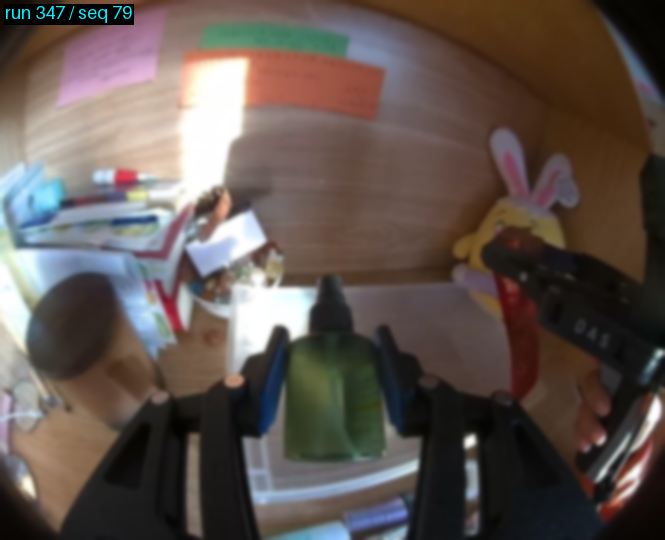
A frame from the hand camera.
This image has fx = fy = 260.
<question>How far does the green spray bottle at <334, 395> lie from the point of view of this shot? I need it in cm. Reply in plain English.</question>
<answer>The green spray bottle at <334, 395> has a depth from the camera of 8.1 centimetres.</answer>
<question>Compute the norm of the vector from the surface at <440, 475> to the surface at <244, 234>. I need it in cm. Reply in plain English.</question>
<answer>The straight-line distance between the surface at <440, 475> and the surface at <244, 234> is 21.9 centimetres.</answer>
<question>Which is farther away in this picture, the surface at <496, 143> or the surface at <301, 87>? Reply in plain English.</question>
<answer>Comparing the surface at <496, 143> with the surface at <301, 87>, the object at greater depth is the surface at <496, 143>.</answer>
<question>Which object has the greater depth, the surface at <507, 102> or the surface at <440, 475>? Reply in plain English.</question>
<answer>Looking at the surface at <507, 102> and the surface at <440, 475>, the one further back is the surface at <507, 102>.</answer>
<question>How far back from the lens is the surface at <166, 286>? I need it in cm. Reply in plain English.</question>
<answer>Along the camera's viewing axis, the surface at <166, 286> is 19.2 centimetres out.</answer>
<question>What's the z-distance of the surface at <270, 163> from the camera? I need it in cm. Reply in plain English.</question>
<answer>The camera sees the surface at <270, 163> at a depth of 25.2 centimetres.</answer>
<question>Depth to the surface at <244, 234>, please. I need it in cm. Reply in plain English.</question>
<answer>The depth of the surface at <244, 234> is 21.6 centimetres.</answer>
